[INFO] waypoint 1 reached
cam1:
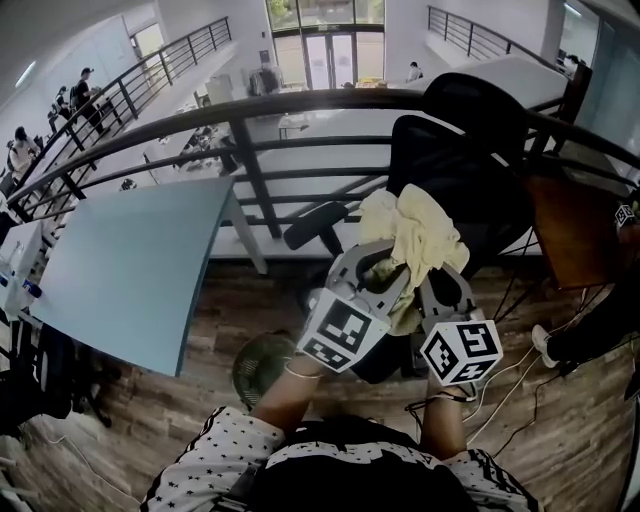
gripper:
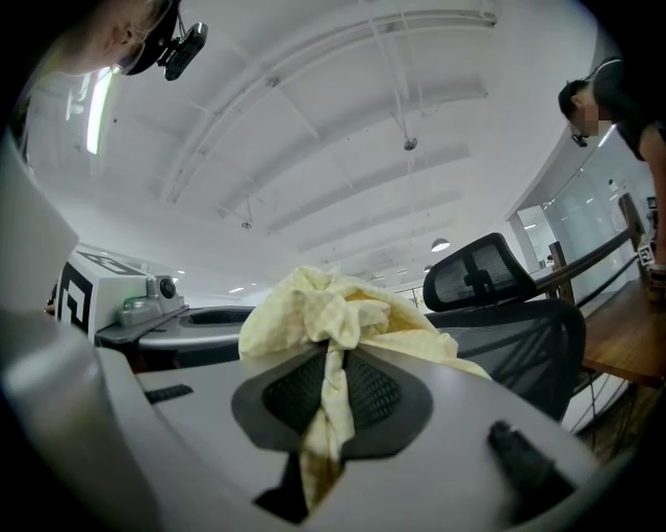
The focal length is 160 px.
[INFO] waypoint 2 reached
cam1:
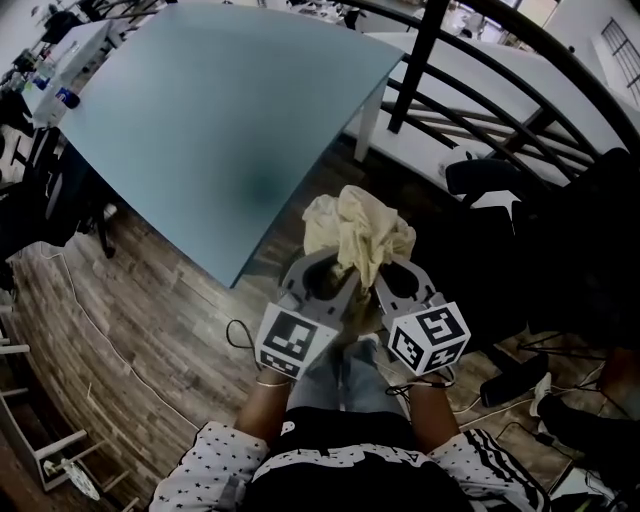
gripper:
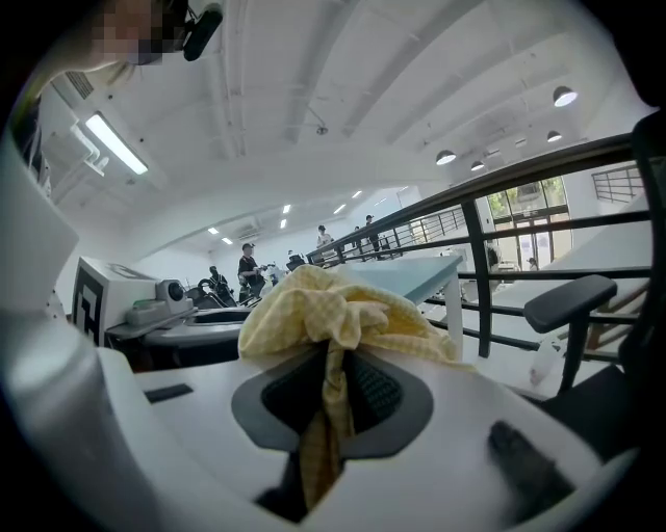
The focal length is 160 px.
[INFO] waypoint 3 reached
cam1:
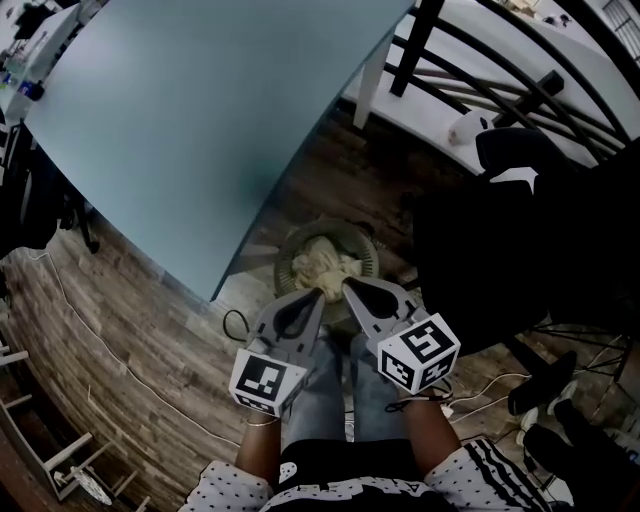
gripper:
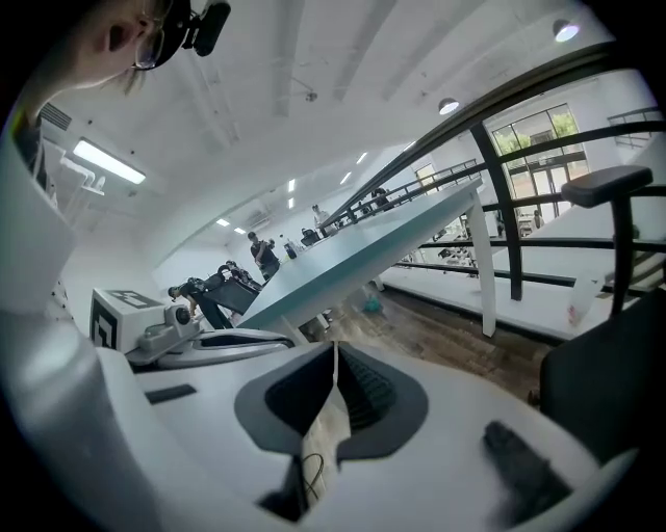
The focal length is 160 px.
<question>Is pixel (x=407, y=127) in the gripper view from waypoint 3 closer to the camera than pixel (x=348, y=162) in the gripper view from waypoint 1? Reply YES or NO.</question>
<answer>NO</answer>
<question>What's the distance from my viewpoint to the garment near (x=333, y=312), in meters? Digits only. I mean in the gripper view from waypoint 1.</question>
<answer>0.10</answer>
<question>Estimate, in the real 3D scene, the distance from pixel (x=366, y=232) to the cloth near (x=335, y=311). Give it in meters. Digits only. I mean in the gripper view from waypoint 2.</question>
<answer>1.15</answer>
